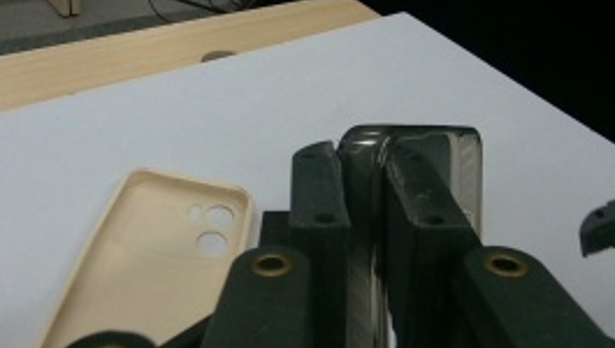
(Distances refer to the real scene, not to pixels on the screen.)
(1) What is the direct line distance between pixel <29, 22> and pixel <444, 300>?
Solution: 70.9 inches
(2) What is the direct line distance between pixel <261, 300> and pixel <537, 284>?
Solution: 1.4 inches
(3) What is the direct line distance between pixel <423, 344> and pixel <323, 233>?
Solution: 1.0 inches
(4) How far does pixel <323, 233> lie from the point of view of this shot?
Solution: 3.1 inches
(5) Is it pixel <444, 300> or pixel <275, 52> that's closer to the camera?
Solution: pixel <444, 300>
